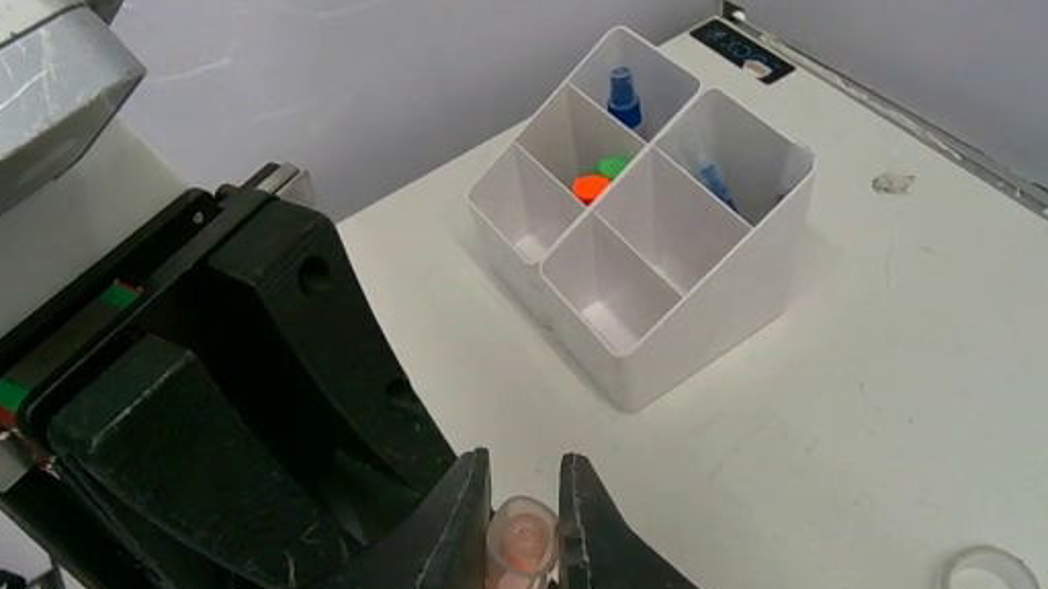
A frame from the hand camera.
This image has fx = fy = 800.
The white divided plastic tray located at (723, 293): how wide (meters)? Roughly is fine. About 0.22 meters.
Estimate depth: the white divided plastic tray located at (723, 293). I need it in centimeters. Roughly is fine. About 49 centimeters.
